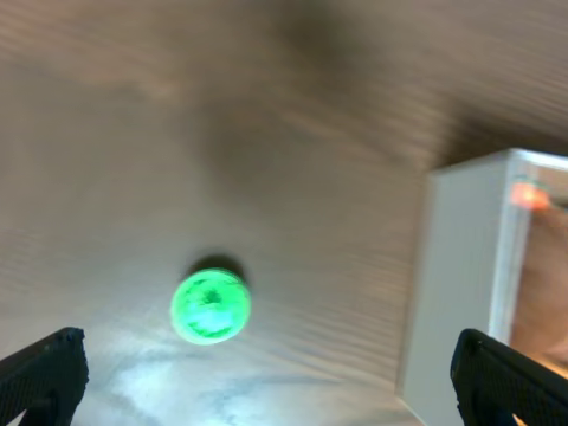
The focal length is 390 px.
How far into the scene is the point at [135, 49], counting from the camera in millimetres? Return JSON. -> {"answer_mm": 290}
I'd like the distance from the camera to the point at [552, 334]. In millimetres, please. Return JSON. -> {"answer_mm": 245}
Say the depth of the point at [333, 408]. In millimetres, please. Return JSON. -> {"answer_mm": 306}
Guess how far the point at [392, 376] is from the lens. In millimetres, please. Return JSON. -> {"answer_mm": 315}
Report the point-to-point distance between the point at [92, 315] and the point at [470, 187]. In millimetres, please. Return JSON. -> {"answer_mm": 287}
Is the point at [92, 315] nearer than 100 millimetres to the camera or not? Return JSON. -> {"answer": false}
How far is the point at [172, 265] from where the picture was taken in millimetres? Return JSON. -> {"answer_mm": 289}
